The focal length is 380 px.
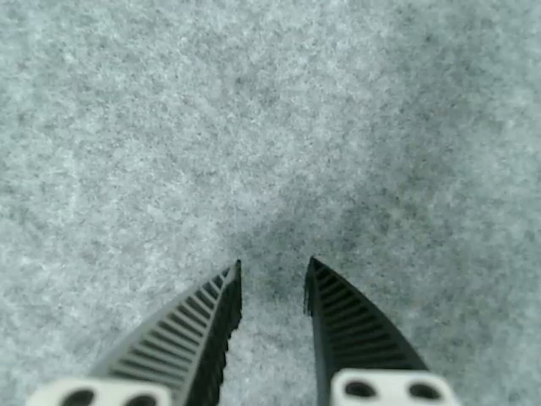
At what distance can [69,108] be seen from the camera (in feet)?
0.404

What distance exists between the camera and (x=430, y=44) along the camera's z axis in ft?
0.425

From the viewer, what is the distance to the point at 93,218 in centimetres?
12.9

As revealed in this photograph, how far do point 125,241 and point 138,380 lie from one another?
0.062 meters

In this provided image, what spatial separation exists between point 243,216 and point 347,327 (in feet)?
0.179

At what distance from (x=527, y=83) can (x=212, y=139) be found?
11.1 centimetres

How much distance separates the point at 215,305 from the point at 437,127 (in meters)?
0.096

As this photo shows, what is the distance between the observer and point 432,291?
141 mm

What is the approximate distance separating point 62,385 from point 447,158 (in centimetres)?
12.9

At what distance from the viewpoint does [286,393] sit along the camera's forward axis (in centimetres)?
14.4

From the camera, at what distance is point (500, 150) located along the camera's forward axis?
136 mm

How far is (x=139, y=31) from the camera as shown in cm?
12.1

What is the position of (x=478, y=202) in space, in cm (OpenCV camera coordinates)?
(7.7, 0.1, 13.8)

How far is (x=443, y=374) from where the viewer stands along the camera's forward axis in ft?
0.478

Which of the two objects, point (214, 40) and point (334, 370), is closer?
point (334, 370)

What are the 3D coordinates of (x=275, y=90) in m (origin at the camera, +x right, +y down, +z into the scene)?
(0.004, -0.036, 0.128)

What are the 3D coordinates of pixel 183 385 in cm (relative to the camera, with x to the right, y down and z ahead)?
(-1.5, 3.6, 7.5)

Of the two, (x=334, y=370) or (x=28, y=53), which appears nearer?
(x=334, y=370)

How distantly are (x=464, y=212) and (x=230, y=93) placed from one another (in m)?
0.092

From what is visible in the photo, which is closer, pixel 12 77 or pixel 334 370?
pixel 334 370

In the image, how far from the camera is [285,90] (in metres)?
0.128
